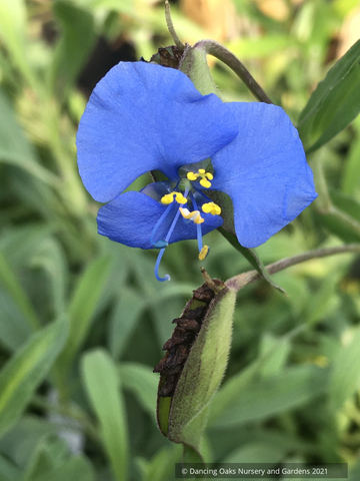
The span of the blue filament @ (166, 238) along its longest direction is 0.013 m.
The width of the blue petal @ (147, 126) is 0.019 m.
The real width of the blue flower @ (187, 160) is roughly 0.032 m.
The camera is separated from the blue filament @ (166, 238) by 0.096 m.
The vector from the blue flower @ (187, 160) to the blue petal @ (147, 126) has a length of 0.007 m.
